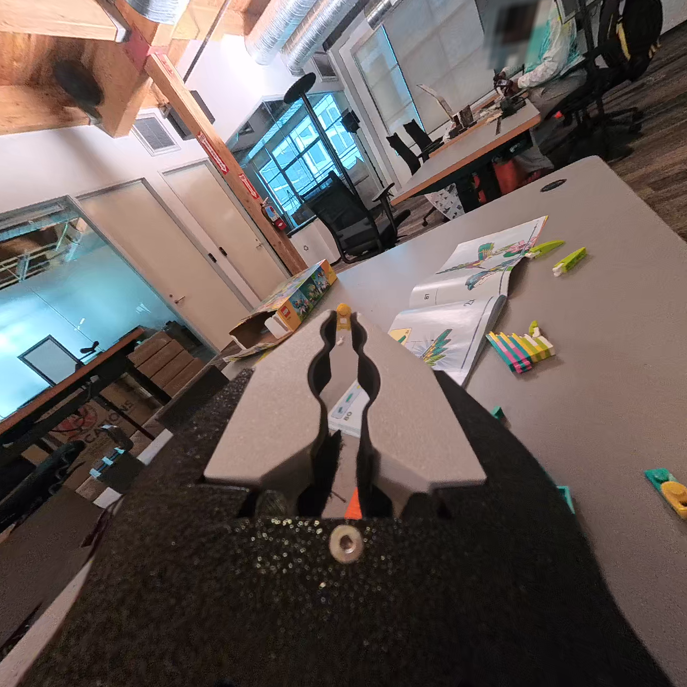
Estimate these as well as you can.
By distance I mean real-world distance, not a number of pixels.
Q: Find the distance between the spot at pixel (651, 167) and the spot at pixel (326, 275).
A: approx. 229 centimetres
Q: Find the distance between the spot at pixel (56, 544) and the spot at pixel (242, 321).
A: approx. 47 centimetres
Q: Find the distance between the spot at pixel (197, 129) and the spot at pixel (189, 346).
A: approx. 258 centimetres
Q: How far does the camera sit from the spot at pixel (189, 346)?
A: approx. 399 centimetres
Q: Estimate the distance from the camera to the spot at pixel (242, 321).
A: approx. 69 centimetres
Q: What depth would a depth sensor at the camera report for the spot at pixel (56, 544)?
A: approx. 40 centimetres
